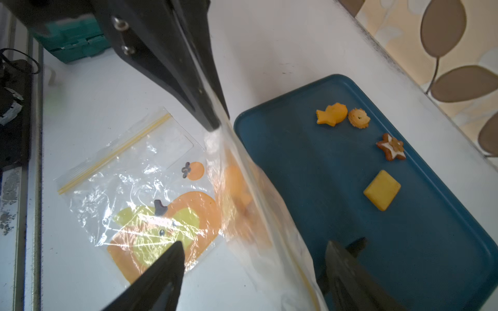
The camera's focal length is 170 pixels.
| length estimate for the yellow rectangular embossed cookie at (x=381, y=191) | 0.055 m |
